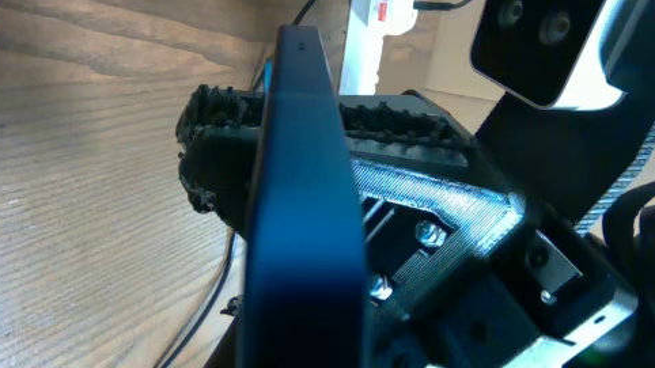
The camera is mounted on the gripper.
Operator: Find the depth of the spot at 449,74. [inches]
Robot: 32.4
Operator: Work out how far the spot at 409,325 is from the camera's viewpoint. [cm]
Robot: 12.7
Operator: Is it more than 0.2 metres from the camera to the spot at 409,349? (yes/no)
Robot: No
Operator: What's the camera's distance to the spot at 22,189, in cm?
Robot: 18.9
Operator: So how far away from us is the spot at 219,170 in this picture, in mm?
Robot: 97
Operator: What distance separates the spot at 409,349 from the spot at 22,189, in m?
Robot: 0.179
